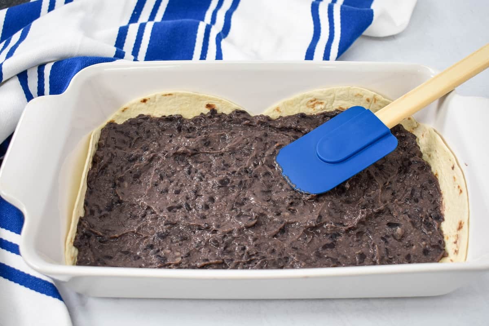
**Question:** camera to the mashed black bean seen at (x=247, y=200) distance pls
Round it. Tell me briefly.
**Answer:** The distance between the lens and the mashed black bean seen at (x=247, y=200) is 54cm.

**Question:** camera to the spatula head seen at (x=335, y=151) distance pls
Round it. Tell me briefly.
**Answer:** The distance between the lens and the spatula head seen at (x=335, y=151) is 55cm.

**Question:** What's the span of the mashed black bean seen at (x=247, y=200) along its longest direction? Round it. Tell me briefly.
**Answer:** At its longest, the mashed black bean seen at (x=247, y=200) measures roughly 28cm.

